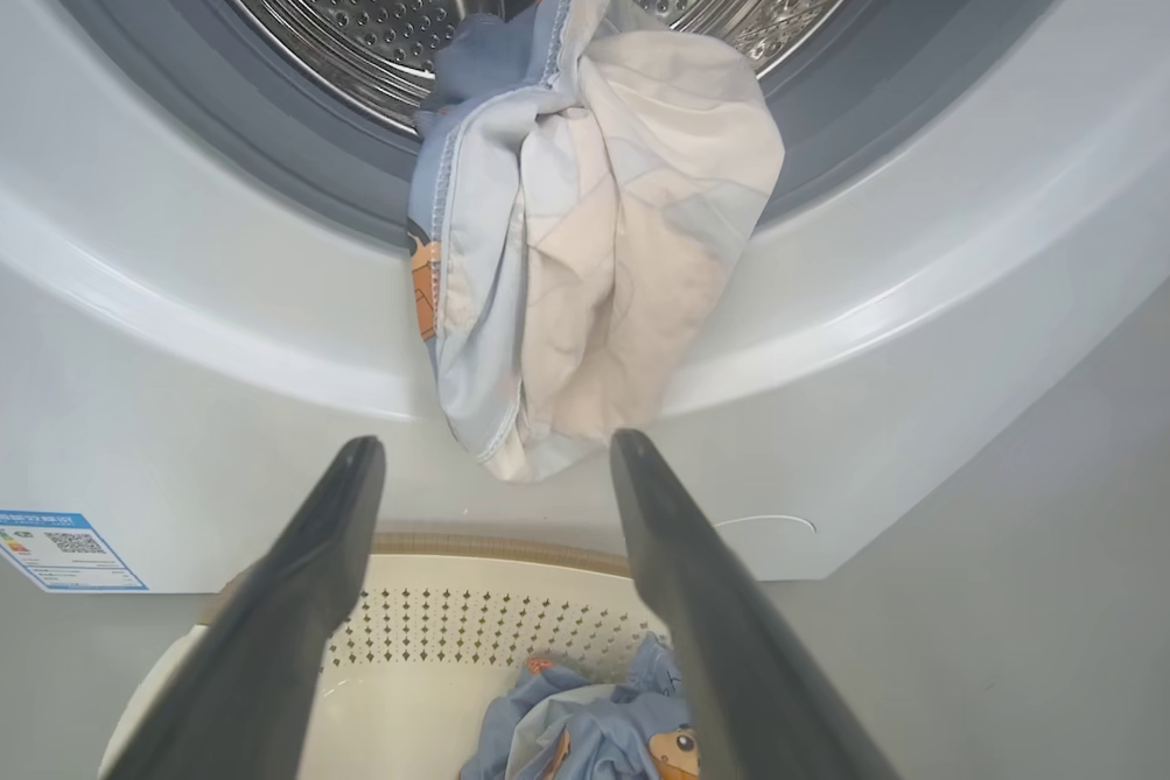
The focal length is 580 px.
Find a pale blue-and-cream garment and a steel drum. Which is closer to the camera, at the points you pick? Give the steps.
Pale blue-and-cream garment: at (582, 245), depth ≈ 19.2 cm
Steel drum: at (327, 0), depth ≈ 40.9 cm
Compare the depths: 19.2 < 40.9
Closer: pale blue-and-cream garment
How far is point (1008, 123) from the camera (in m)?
0.19
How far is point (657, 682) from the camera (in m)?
0.30
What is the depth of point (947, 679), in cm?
40.0
